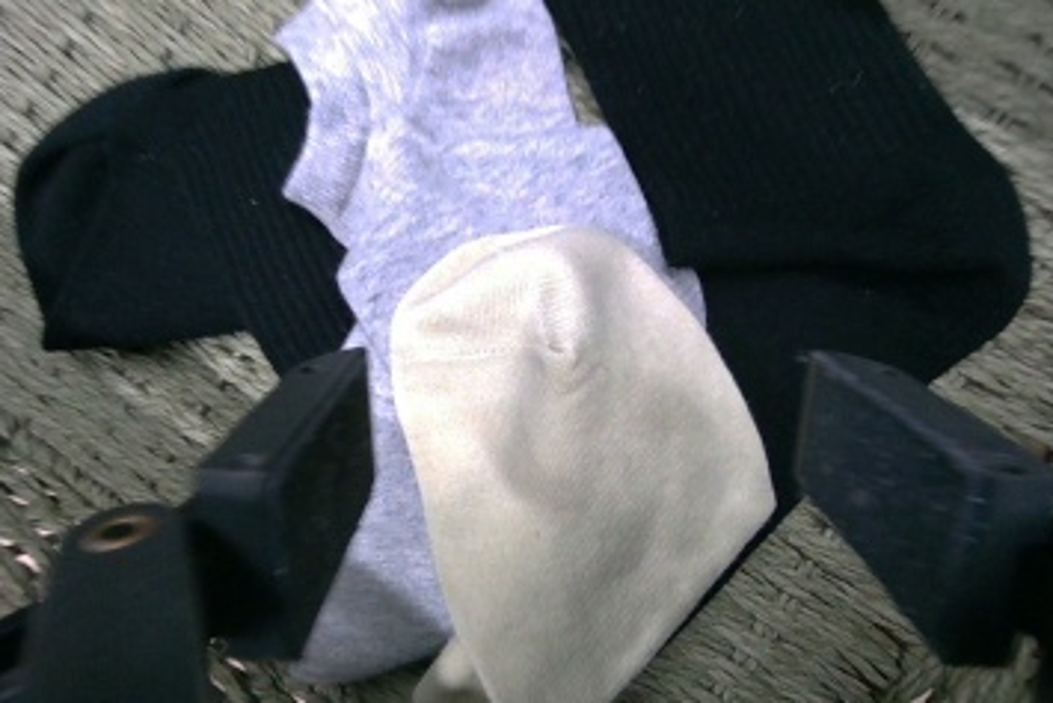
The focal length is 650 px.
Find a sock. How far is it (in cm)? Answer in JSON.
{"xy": [579, 431], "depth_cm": 12.4}
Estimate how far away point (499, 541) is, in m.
0.12
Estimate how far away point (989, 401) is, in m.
0.15
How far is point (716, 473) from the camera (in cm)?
13.9
